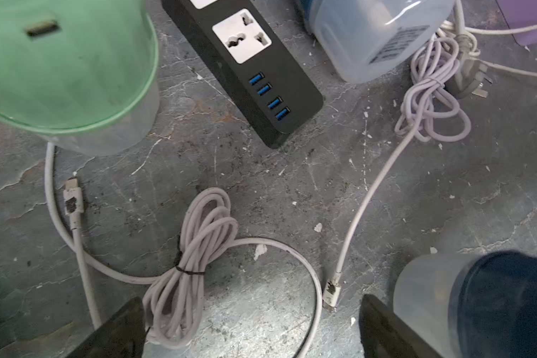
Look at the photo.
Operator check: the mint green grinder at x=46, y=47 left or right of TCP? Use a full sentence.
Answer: The mint green grinder at x=46, y=47 lies to the gripper's left.
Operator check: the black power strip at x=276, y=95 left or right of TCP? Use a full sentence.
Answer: The black power strip at x=276, y=95 lies to the gripper's right.
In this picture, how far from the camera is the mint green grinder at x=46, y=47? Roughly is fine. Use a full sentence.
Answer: The camera depth at the mint green grinder at x=46, y=47 is 3 inches.
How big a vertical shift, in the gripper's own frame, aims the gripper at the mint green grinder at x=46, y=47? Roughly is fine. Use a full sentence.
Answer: In the gripper frame, the vertical correction needed to align with the mint green grinder at x=46, y=47 is 3 inches up.
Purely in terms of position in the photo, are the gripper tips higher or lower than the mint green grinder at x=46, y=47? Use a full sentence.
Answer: The gripper tips are lower in the photo.
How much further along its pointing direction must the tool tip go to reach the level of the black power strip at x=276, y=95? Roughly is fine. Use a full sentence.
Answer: Along the gripper's pointing direction, the black power strip at x=276, y=95 lies ahead of the fingertips by 5 inches.
